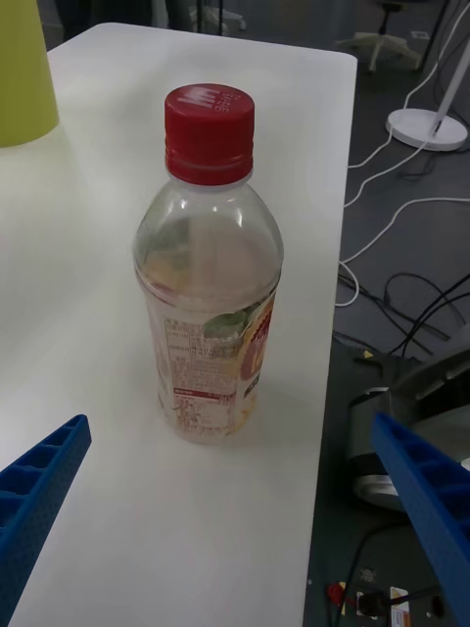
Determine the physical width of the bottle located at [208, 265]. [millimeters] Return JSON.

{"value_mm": 62}

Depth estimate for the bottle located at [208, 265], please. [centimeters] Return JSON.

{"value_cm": 15}

